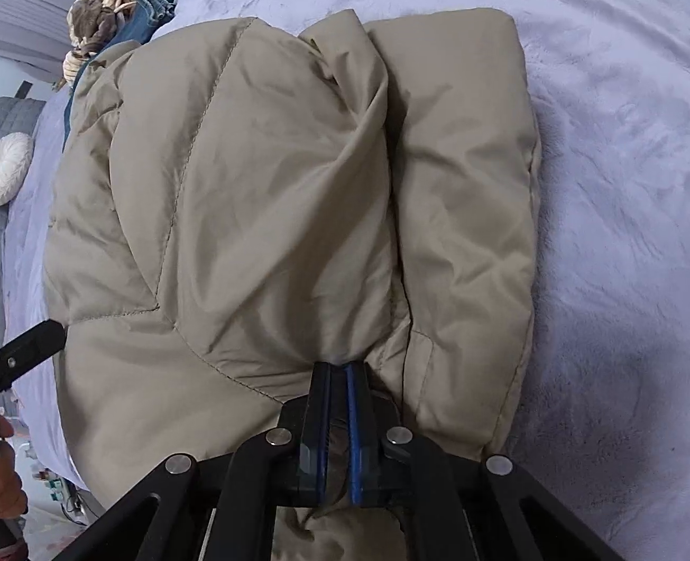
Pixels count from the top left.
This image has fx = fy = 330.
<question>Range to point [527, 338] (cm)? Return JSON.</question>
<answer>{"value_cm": 8.8}</answer>
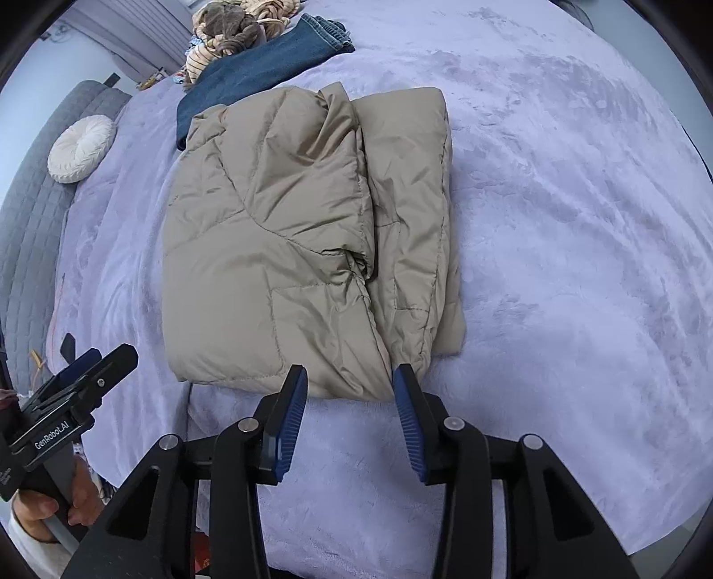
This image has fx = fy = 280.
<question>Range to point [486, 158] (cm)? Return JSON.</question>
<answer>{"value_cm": 21.7}</answer>
